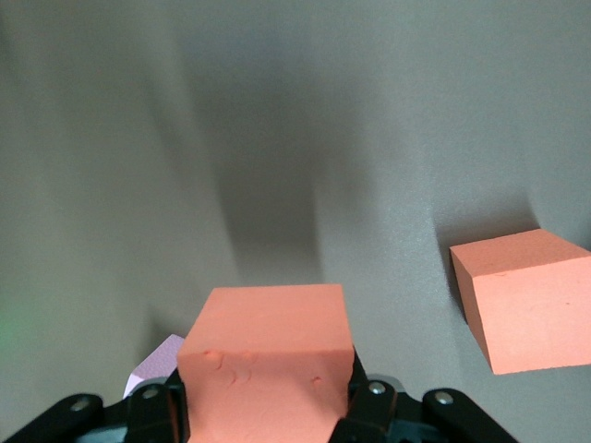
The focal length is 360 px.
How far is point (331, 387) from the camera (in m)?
0.118
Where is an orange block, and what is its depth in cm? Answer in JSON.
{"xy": [524, 281], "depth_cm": 18.9}
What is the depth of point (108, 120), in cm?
28.0
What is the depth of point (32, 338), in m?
0.341
